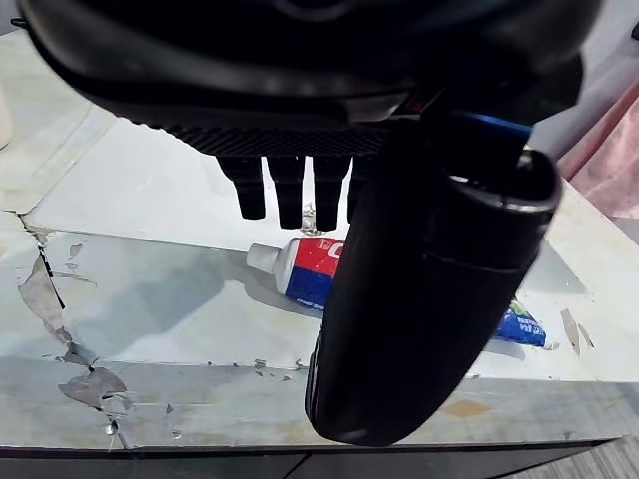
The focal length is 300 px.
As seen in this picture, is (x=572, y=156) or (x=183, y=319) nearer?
(x=183, y=319)

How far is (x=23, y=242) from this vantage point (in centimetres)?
17.9

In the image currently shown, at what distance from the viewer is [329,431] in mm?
75

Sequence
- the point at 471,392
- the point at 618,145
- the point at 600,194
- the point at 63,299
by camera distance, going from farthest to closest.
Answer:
1. the point at 600,194
2. the point at 618,145
3. the point at 471,392
4. the point at 63,299

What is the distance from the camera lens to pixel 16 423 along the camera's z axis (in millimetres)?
190

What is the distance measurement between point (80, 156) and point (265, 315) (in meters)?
0.213

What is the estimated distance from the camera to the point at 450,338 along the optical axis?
1.90 inches

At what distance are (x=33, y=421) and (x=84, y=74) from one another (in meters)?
0.247

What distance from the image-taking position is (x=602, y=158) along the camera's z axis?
607 mm

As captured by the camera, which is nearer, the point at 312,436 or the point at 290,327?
the point at 290,327

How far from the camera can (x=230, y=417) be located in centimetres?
20.9

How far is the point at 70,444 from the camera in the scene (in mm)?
220

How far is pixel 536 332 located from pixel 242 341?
181 mm

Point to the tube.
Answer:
[305, 271]

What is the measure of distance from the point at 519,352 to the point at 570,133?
0.645 metres

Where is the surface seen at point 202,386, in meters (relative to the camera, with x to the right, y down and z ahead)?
(-0.073, 0.074, 0.173)

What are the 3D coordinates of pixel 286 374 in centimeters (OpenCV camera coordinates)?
(-2.6, 6.7, 17.1)

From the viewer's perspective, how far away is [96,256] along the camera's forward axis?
183 mm
